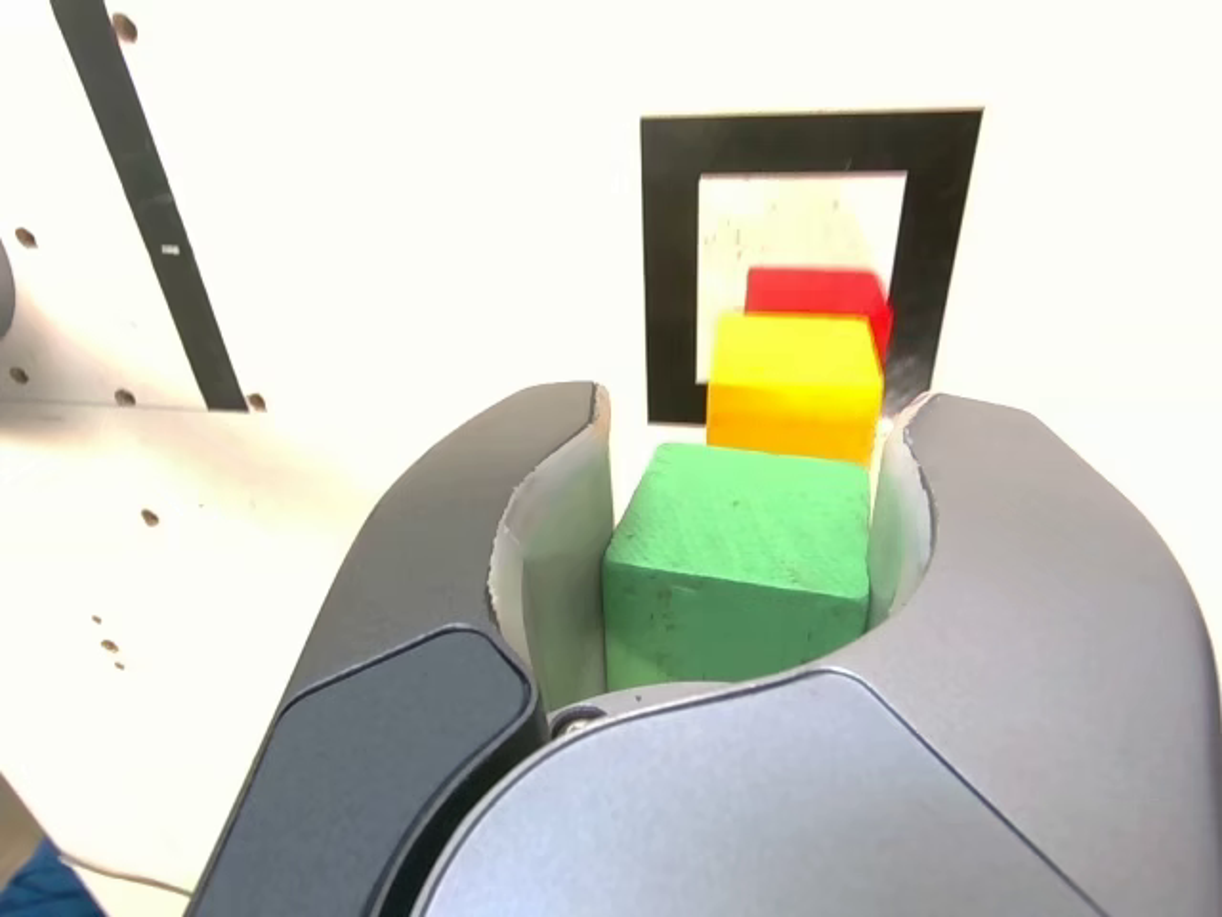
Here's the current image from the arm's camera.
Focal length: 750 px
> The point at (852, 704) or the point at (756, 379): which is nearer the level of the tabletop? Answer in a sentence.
The one that's lower is the point at (756, 379).
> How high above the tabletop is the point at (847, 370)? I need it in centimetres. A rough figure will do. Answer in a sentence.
Measured up from the tabletop, the point at (847, 370) is at 7 cm.
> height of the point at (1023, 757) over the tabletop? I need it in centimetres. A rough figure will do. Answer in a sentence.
Relative to the tabletop, the height of the point at (1023, 757) is 21 cm.
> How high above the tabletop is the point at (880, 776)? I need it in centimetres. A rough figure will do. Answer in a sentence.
Relative to the tabletop, the height of the point at (880, 776) is 21 cm.
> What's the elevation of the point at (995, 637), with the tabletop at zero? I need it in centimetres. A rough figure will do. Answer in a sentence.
Relative to the tabletop, the height of the point at (995, 637) is 19 cm.
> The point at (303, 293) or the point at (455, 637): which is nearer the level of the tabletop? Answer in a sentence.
The one that's lower is the point at (303, 293).
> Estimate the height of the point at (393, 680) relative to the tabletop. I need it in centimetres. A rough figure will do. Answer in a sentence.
The point at (393, 680) is 20 cm above the tabletop.
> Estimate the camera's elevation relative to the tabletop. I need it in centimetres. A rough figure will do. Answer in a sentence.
The lens's height over the tabletop is 24 cm.
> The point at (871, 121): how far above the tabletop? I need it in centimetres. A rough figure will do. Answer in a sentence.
Relative to the tabletop, the height of the point at (871, 121) is 0 cm.
